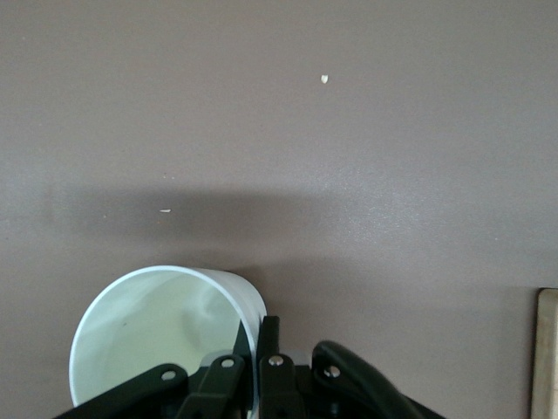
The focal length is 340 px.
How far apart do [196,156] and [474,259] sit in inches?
7.14

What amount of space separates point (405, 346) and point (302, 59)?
0.613 feet

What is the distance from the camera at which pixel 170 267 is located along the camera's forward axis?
0.147 m

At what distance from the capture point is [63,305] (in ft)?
0.692

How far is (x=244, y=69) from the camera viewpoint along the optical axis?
0.687 ft

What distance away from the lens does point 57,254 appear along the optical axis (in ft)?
0.695

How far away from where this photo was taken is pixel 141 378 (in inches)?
4.25

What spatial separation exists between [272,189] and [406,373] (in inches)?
5.43

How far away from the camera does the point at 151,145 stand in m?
0.211

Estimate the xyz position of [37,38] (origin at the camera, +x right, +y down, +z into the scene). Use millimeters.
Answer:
(-156, -110, 214)

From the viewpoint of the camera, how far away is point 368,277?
8.07 inches

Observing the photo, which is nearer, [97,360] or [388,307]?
[97,360]

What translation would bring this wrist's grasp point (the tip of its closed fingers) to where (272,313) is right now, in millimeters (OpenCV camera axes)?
(5, 3, 43)

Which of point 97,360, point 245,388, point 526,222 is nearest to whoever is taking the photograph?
point 245,388

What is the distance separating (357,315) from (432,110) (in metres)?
0.133

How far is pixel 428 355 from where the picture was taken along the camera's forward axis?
0.665 feet

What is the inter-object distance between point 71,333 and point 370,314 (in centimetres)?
18.7

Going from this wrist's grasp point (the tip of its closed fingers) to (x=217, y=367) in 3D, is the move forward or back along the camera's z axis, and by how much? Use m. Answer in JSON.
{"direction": "back", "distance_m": 0.049}

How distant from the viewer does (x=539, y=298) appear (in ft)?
0.648

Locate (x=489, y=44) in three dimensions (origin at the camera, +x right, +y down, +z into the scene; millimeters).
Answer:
(128, -102, 204)

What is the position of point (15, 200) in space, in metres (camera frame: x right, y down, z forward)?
(-0.170, -0.007, 0.213)

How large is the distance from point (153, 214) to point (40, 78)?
115 mm

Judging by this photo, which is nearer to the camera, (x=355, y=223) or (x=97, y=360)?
(x=97, y=360)

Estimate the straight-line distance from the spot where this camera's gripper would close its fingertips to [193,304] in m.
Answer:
0.057

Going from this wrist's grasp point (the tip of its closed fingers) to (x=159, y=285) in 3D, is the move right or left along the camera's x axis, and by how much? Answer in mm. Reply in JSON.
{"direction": "left", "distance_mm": 54}

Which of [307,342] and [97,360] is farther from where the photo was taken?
[307,342]

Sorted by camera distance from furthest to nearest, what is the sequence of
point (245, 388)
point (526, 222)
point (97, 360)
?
point (526, 222)
point (97, 360)
point (245, 388)
